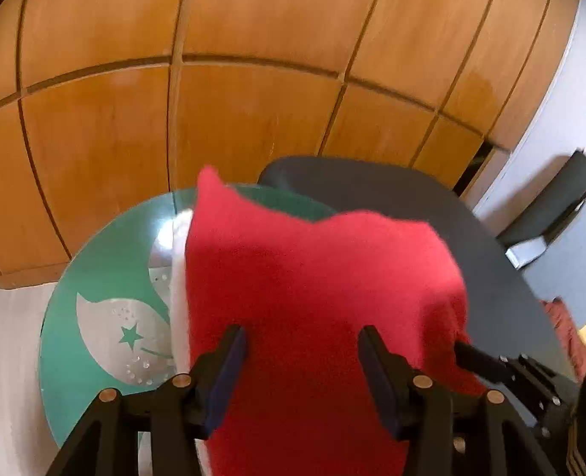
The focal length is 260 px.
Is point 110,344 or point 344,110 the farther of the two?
point 344,110

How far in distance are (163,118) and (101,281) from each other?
52.4cm

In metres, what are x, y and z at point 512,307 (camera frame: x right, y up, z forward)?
(0.403, -0.118, 0.344)

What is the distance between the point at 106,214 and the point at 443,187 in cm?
100.0

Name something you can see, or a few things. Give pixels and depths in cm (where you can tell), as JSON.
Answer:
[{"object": "wooden panelled wall", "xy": [243, 90], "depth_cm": 58.0}, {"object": "fuzzy red fleece garment", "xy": [320, 287]}]

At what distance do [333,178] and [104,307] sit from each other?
40.7 cm

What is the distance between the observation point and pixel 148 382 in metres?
0.16

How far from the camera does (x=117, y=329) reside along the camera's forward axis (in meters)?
0.18

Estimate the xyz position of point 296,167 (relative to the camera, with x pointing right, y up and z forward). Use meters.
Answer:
(0.006, 0.130, 0.470)

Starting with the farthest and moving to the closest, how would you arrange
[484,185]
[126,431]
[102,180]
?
[484,185], [102,180], [126,431]

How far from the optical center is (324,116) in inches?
27.23

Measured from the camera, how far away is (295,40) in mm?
505

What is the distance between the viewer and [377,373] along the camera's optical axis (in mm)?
87

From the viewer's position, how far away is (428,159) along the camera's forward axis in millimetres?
877

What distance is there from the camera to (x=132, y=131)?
563 mm

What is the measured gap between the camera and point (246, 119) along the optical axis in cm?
64.3

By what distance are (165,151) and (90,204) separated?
1.025ft

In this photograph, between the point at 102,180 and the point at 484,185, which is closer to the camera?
the point at 102,180
